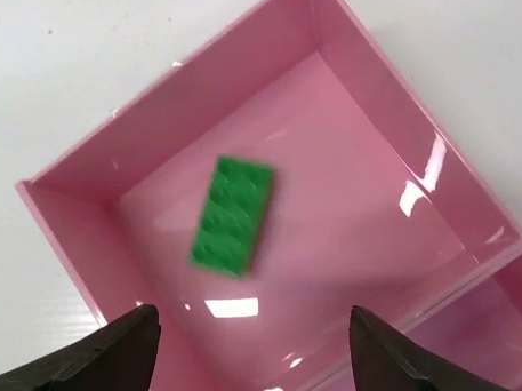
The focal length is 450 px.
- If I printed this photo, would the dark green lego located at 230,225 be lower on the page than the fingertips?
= no
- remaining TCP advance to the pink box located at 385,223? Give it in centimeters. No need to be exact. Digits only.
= 9
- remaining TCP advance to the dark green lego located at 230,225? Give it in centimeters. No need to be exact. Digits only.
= 9
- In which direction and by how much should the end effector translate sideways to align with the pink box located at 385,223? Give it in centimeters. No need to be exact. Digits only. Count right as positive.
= 7
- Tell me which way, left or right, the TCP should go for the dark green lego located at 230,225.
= left
